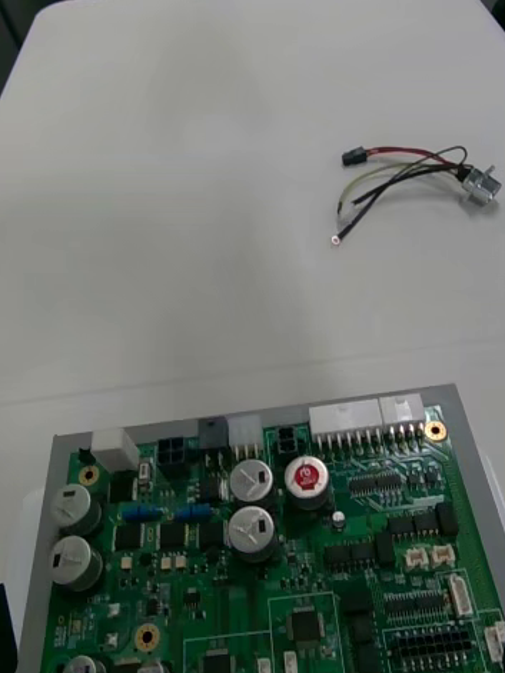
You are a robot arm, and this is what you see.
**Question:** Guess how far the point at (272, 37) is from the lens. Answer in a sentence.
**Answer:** In this image, the depth of the point at (272, 37) is roughly 0.826 metres.

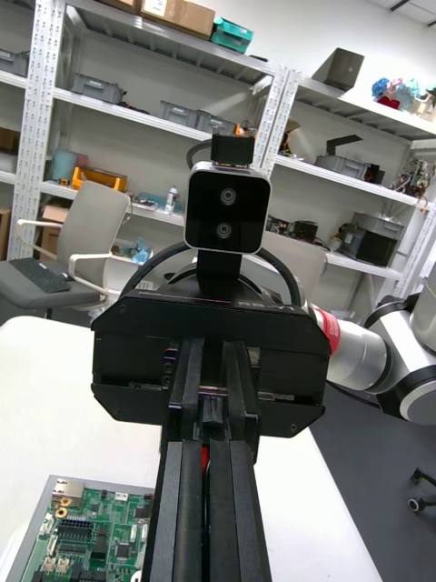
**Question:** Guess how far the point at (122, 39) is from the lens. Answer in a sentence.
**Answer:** In this image, the depth of the point at (122, 39) is roughly 2.550 metres.

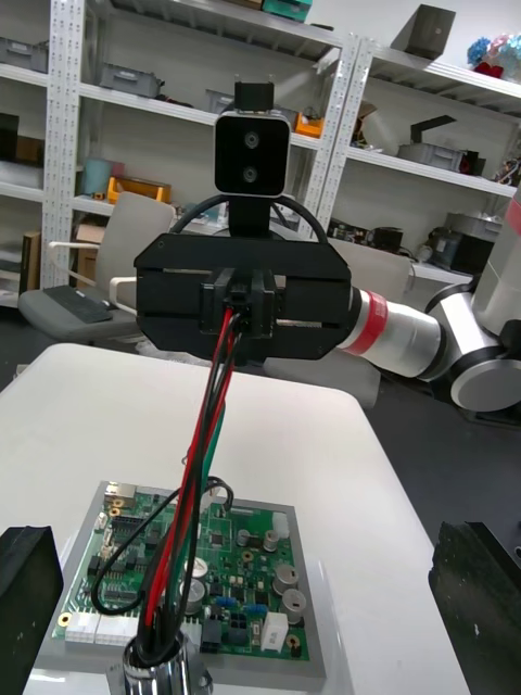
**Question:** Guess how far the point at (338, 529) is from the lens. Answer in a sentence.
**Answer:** In this image, the depth of the point at (338, 529) is roughly 0.627 metres.

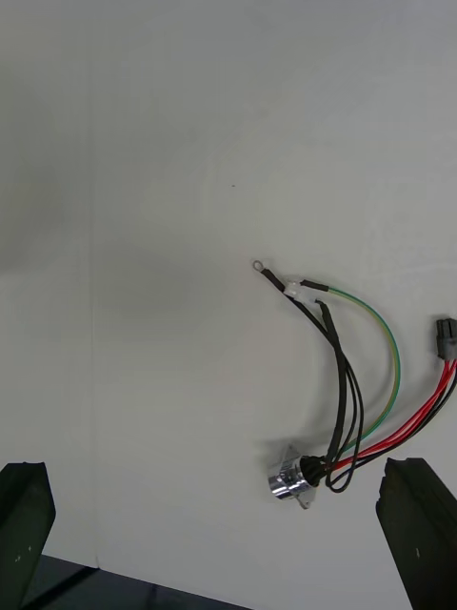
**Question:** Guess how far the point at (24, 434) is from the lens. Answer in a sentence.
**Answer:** In this image, the depth of the point at (24, 434) is roughly 0.327 metres.

